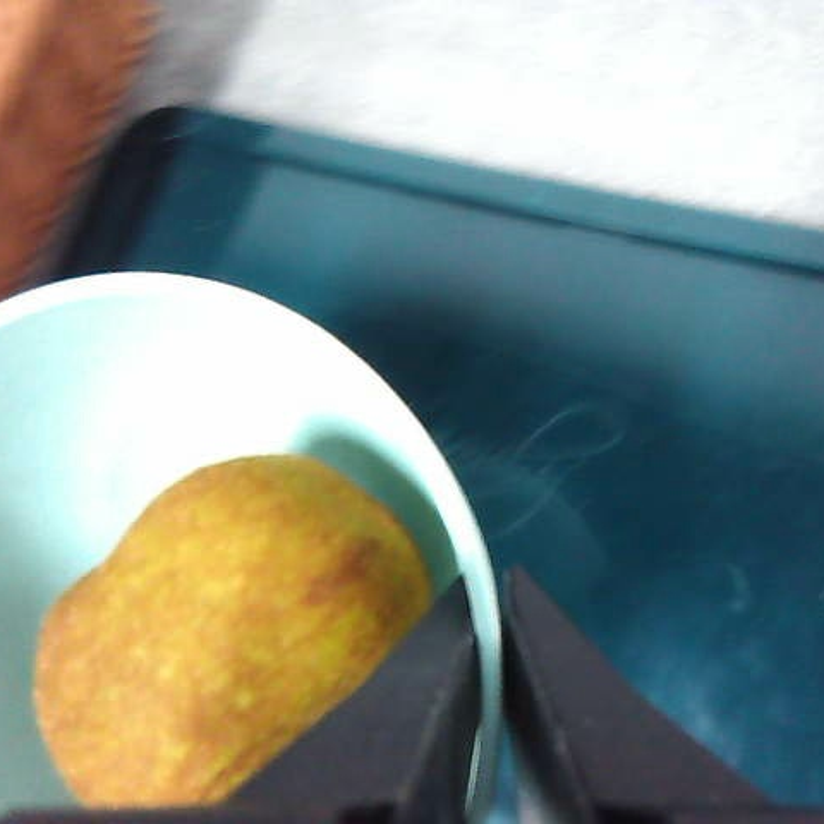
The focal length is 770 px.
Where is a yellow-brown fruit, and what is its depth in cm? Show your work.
Pixel: (227, 627)
Opposite edges: (68, 781), (361, 487)
Size in pixels = √((361 - 68)² + (781 - 487)²) = 415 px
Actual size ≈ 6.6 cm
Depth = focal length · actual size / size in pixels = 770 · 6.6 / 415 = 12.2 cm
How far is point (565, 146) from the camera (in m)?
0.223
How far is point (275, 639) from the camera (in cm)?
11.8
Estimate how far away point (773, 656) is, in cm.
17.9
